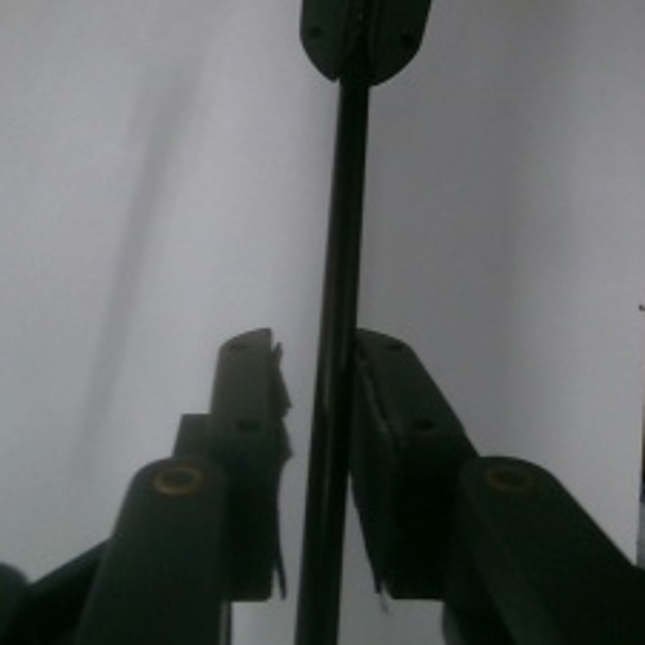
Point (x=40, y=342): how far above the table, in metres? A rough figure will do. 0.00 m
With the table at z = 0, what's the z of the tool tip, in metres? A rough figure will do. 0.06 m
